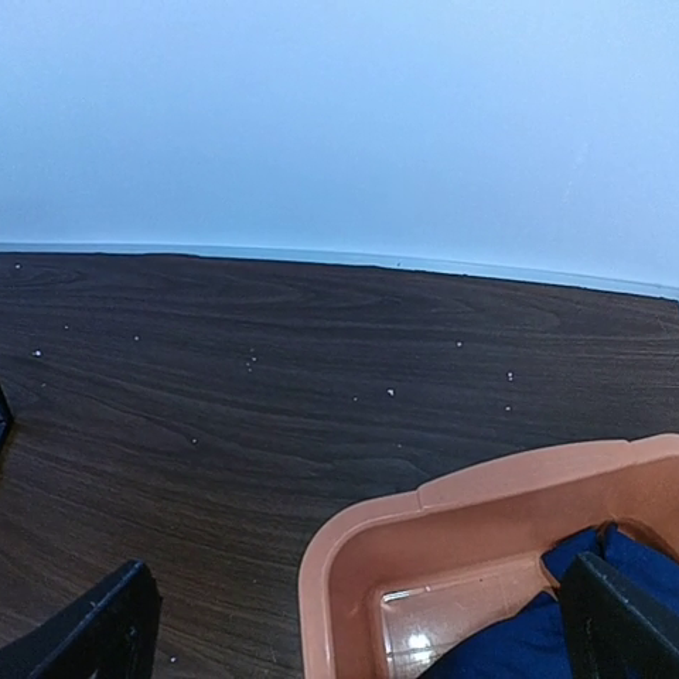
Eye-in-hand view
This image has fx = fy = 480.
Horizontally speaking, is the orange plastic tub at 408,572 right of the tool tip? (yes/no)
Yes
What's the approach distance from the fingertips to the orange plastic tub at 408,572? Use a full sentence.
Projected onto the approach axis, the distance from the fingertips to the orange plastic tub at 408,572 comes to 15.1 cm.
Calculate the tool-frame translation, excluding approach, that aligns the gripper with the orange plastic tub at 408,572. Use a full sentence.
The sideways and vertical offset from the gripper's axis to the orange plastic tub at 408,572 is 3.6 cm right and 18.4 cm down.
